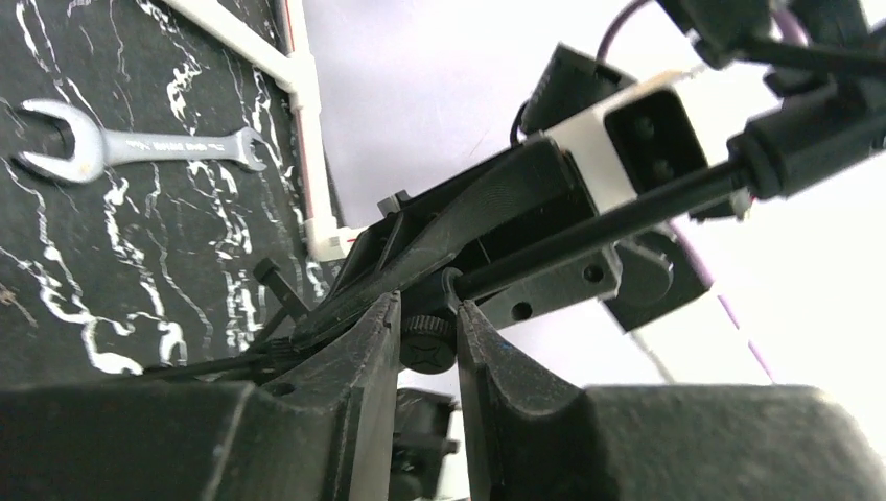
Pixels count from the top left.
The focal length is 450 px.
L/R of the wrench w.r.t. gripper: left
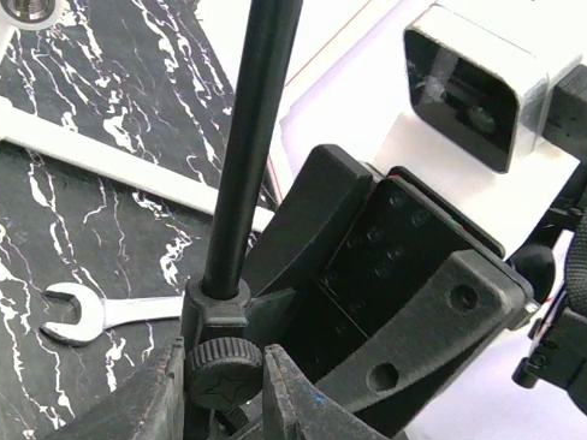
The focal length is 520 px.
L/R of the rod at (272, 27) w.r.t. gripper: right
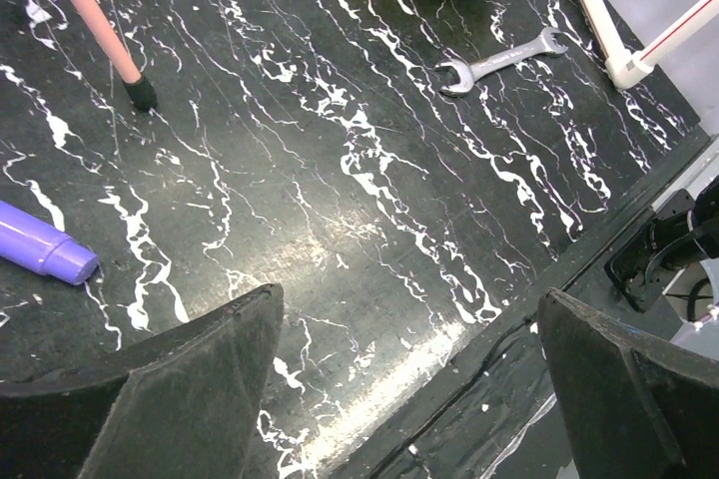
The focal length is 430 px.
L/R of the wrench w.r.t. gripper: right
